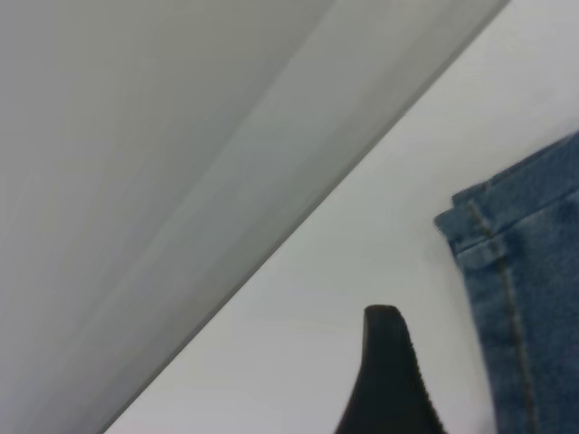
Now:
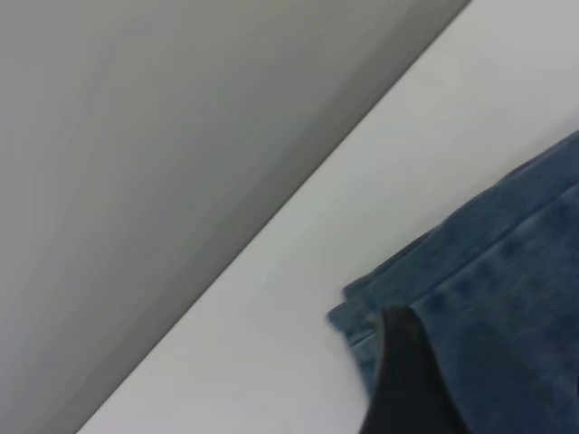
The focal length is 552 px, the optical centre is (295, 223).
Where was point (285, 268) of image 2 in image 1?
[379, 210]
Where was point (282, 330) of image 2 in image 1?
[377, 273]
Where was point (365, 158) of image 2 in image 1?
[472, 89]
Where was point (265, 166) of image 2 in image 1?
[356, 104]
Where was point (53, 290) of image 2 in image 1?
[138, 232]
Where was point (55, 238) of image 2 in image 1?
[141, 178]
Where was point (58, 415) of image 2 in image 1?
[140, 357]
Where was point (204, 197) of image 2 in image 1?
[291, 137]
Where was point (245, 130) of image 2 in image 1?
[337, 64]
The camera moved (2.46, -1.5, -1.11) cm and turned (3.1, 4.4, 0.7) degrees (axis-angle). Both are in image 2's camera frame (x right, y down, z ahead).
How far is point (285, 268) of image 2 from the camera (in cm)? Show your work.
Match in image 1: (379, 210)
Lens distortion: small
With the camera's turn undone = (379, 210) rotated by (-3.1, -4.4, -0.7) degrees = (336, 239)
Parallax in x = 336 - 285 = 51 px
Pixels from centre = 336 - 295 = 41 px
Depth = (focal length * move right - pixels from centre * move ahead) / parallax = (552 * 2.46 - 41 * (-1.11)) / 51 = (1357.92 - (-45.51)) / 51 = 1403.43 / 51 = 27.5 cm
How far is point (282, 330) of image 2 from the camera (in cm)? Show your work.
Match in image 1: (377, 273)
Lens distortion: small
With the camera's turn undone = (377, 273) rotated by (-3.1, -4.4, -0.7) degrees = (335, 302)
Parallax in x = 335 - 282 = 53 px
Pixels from centre = 335 - 295 = 40 px
Depth = (focal length * move right - pixels from centre * move ahead) / parallax = (552 * 2.46 - 40 * (-1.11)) / 53 = (1357.92 - (-44.4)) / 53 = 1402.32 / 53 = 26.5 cm
